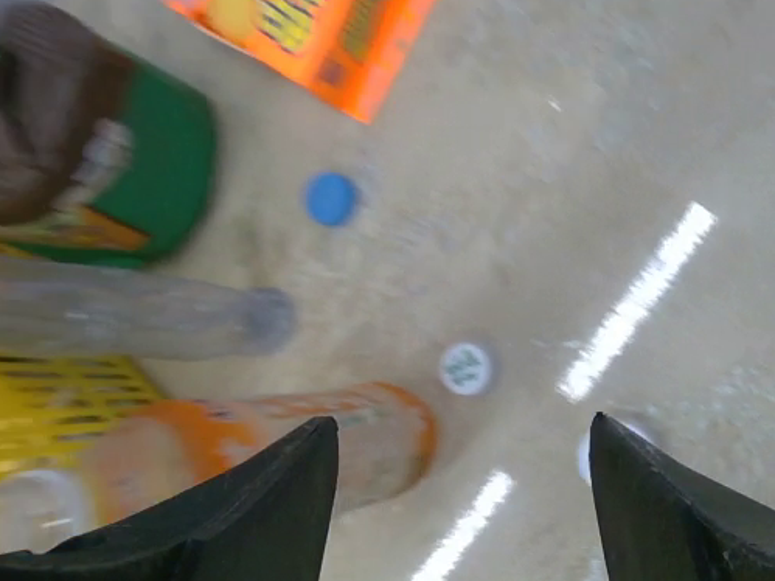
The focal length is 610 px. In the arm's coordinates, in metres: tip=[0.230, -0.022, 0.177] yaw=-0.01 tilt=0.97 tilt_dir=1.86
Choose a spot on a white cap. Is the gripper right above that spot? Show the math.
White cap: at (466, 368)
Where the gripper would land: (605, 402)
Error right in the picture ≈ -0.073 m
Error up in the picture ≈ 0.017 m
Picture right, in the arm's axes = (cos(yaw), sin(yaw)) = (cos(-0.01), sin(-0.01)) = (1.000, -0.010)
Picture up, in the arm's axes = (-sin(yaw), cos(yaw)) = (0.010, 1.000)
Move = error right · picture right + error up · picture up = -0.073 · (1.000, -0.010) + 0.017 · (0.010, 1.000) = (-0.073, 0.018) m
New position = tip + move = (0.230, -0.022) + (-0.073, 0.018) = (0.157, -0.004) m
Length of the move = √((-0.073)² + 0.018²) = 0.075 m
Lined up (within 0.02 m)? 0.075 ≥ 0.02, so no
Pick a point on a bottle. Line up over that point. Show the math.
Bottle: at (173, 446)
Where the gripper would land: (605, 402)
Error right in the picture ≈ -0.105 m
Error up in the picture ≈ -0.009 m
Picture right, in the arm's axes = (cos(yaw), sin(yaw)) = (cos(-0.01), sin(-0.01)) = (1.000, -0.010)
Picture up, in the arm's axes = (-sin(yaw), cos(yaw)) = (0.010, 1.000)
Move = error right · picture right + error up · picture up = -0.105 · (1.000, -0.010) + (-0.009) · (0.010, 1.000) = (-0.105, -0.008) m
New position = tip + move = (0.230, -0.022) + (-0.105, -0.008) = (0.125, -0.030) m
Length of the move = √((-0.105)² + (-0.008)²) = 0.105 m
Already lined up (within 0.02 m)? 0.105 ≥ 0.02, so no
